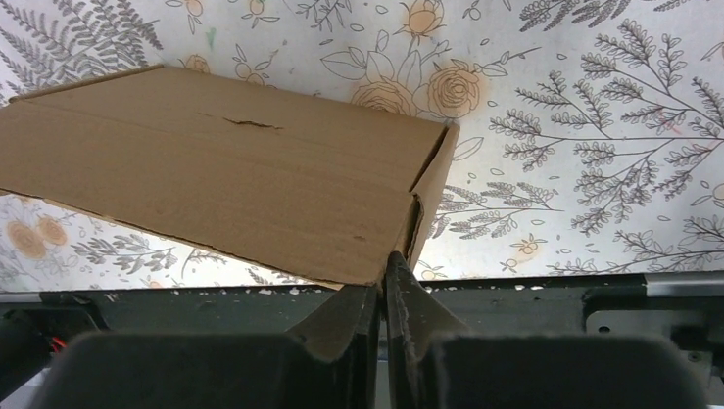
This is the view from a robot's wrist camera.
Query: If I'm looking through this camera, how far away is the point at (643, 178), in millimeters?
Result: 201 mm
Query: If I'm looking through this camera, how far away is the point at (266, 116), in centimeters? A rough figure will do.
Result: 20 cm
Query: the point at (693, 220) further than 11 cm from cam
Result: Yes
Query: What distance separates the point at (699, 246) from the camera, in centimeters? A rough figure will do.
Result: 21 cm
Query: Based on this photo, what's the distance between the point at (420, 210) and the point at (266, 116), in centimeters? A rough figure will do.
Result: 9 cm
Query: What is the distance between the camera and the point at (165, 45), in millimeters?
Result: 258 mm
